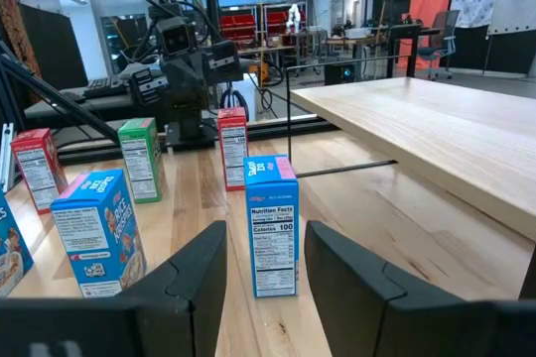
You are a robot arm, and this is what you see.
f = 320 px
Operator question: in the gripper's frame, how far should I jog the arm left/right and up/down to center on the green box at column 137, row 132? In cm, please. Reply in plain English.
In the gripper's frame, pointing the fingers straight at the green box at column 137, row 132 calls for a shift of 15.9cm to the left and 4.5cm down.
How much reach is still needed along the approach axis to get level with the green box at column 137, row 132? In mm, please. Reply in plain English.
The approach-axis offset between the TCP and the green box at column 137, row 132 is 374mm.
